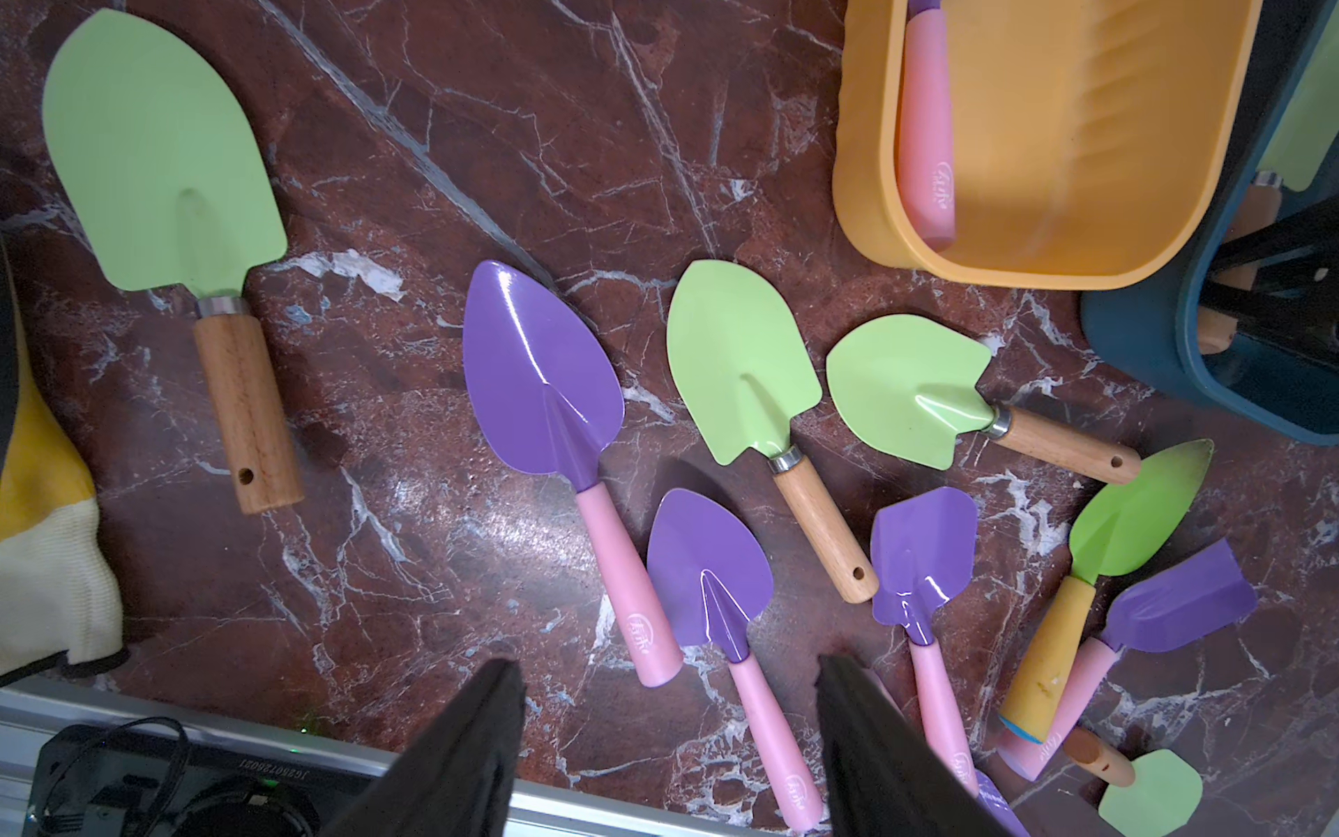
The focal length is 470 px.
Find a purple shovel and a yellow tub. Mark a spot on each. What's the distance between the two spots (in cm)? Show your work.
Purple shovel: pixel (541, 381), depth ≈ 23.4 cm
Yellow tub: pixel (1095, 88), depth ≈ 24.6 cm
Difference in the image plane ≈ 32.2 cm
Depth difference = 24.6 - 23.4 = 1.2 cm
Straight-line distance = √(difference in the image plane² + depth difference²) = √(32.2² + 1.2²) = 32.2 cm
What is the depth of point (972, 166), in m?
0.25
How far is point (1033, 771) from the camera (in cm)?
30.9
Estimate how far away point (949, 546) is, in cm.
28.0
